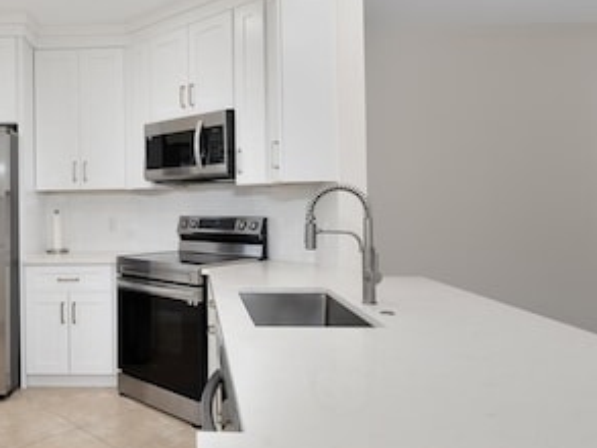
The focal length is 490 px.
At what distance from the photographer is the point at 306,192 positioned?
10.5 ft

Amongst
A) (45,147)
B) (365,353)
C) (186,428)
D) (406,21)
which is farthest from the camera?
(406,21)

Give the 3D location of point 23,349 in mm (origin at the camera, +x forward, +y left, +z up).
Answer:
(2974, 1897, -878)

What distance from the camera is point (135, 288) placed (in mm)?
2970

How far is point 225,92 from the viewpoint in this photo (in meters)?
3.01

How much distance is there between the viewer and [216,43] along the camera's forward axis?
9.89ft

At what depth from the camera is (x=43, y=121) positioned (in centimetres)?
322

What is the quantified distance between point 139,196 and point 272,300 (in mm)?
2059

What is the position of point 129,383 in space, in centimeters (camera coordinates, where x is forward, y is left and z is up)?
(299, 111, -105)

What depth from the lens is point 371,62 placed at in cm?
421

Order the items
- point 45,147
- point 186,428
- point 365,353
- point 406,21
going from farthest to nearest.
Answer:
1. point 406,21
2. point 45,147
3. point 186,428
4. point 365,353

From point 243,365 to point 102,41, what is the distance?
10.2 ft

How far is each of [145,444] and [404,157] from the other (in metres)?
2.95

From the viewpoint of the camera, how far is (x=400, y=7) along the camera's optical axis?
3.77 meters

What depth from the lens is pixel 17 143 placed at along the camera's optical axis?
9.70 feet

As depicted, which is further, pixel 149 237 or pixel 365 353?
pixel 149 237

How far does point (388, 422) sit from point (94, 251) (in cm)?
326

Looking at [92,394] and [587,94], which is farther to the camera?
[587,94]

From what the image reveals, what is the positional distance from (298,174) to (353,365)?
173 centimetres

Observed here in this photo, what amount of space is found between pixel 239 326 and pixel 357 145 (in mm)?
1612

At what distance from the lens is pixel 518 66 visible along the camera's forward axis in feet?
14.6

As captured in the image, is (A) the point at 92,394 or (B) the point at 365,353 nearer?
(B) the point at 365,353

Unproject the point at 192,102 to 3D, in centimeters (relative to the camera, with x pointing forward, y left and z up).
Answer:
(311, 72, 79)
